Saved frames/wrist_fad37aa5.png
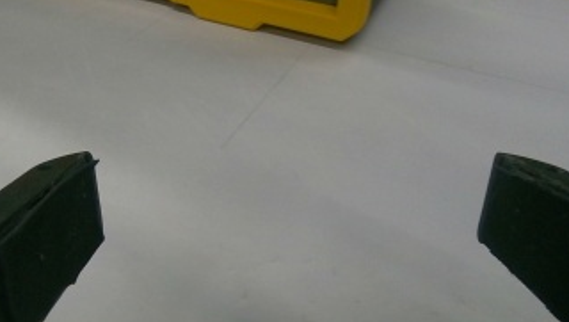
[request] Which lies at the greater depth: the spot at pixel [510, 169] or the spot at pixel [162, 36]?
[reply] the spot at pixel [162, 36]
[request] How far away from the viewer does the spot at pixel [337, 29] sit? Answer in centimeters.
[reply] 25.6 centimeters
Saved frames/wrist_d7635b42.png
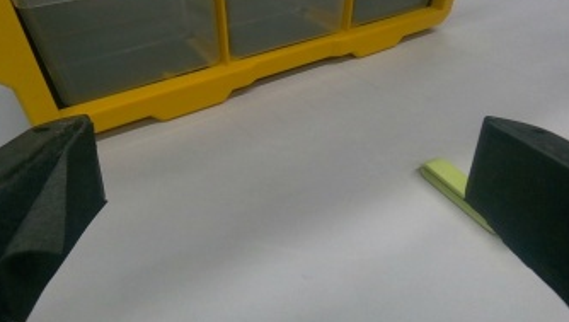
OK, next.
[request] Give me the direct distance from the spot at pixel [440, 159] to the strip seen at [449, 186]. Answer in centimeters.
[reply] 2.3 centimeters
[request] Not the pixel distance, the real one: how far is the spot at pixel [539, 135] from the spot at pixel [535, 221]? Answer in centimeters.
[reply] 1.9 centimeters
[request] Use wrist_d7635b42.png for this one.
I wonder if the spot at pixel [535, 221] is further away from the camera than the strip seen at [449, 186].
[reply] no
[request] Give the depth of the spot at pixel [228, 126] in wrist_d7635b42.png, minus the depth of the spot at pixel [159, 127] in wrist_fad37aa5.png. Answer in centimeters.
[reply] 5.7 centimeters
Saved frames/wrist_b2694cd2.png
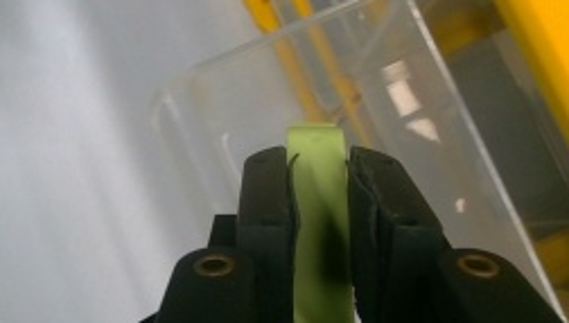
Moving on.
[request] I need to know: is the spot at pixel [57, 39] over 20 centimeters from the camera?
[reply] yes
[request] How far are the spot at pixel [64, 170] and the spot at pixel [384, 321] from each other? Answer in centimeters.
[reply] 38.9 centimeters
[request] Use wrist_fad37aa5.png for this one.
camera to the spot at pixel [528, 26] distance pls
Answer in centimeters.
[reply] 30.2 centimeters
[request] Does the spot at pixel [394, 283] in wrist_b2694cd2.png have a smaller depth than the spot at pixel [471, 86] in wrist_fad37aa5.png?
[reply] yes
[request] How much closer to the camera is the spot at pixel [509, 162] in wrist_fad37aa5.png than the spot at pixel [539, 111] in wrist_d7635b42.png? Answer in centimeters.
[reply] 20.2 centimeters
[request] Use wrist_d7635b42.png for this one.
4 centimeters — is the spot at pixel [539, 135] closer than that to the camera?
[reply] no
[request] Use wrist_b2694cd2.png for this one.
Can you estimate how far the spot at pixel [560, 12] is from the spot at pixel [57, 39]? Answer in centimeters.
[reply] 40.2 centimeters
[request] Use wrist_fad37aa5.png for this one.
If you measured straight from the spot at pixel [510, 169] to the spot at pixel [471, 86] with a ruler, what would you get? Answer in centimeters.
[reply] 18.0 centimeters
